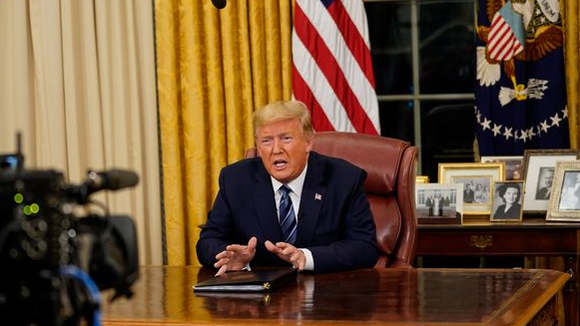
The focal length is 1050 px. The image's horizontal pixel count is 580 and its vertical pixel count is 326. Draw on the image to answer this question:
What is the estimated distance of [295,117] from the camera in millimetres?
3844

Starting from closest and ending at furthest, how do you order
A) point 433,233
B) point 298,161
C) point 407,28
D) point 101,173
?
point 101,173
point 298,161
point 433,233
point 407,28

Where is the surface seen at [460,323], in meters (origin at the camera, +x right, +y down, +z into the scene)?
(0.41, 0.39, 2.58)

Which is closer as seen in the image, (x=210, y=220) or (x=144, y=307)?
(x=144, y=307)

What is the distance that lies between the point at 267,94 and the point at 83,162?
41.8 inches

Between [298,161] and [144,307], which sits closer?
[144,307]

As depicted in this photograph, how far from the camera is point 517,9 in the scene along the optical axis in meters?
5.06

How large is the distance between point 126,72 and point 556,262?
7.88 feet

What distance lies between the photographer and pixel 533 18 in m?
5.05

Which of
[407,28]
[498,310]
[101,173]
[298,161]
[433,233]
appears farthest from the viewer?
[407,28]

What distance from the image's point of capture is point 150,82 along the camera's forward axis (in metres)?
5.50

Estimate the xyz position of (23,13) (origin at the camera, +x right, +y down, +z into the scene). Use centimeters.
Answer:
(-143, -80, 561)

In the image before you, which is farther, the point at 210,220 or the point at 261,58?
the point at 261,58

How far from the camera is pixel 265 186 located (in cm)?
383

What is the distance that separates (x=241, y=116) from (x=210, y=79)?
0.25 metres

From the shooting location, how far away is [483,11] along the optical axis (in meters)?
5.18

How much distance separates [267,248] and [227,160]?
195 cm

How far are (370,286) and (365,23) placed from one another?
7.79 ft

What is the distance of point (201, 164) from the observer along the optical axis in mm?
5387

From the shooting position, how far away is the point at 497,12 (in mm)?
5097

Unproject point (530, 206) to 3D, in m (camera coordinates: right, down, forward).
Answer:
(1.12, 0.20, 4.93)

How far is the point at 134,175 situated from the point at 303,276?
189 cm

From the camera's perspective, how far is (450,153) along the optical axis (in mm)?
5619
